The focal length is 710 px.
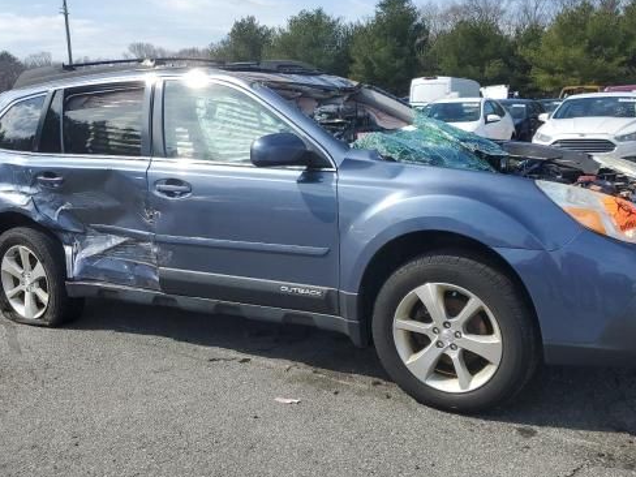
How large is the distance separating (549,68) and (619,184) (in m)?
47.6

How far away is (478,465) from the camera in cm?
307

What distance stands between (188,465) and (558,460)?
5.34 ft

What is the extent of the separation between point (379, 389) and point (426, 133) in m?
1.60

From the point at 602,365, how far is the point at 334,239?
145cm

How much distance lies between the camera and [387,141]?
13.4ft

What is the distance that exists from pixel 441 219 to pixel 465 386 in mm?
833

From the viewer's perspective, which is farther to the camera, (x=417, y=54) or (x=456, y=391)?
(x=417, y=54)

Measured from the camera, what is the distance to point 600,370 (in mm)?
4050

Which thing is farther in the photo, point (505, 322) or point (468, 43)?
point (468, 43)

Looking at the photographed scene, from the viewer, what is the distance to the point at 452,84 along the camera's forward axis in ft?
85.8

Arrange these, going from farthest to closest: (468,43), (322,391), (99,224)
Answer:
1. (468,43)
2. (99,224)
3. (322,391)

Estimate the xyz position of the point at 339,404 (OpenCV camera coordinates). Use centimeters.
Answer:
(11, 88, 376)

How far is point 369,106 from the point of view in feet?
15.9

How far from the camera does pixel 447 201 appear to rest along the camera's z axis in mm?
3469

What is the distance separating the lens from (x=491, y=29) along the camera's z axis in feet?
167

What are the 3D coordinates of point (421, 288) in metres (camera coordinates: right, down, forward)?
(0.52, 0.25, 3.54)

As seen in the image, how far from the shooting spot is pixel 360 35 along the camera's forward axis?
52773mm

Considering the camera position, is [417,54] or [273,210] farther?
[417,54]

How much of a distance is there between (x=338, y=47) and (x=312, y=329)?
54697 millimetres

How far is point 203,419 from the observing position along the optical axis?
364cm

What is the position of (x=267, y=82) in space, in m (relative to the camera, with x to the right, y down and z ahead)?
(-0.30, -0.93, 4.27)

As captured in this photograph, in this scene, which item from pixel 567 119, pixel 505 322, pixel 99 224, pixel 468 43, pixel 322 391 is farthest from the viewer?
pixel 468 43
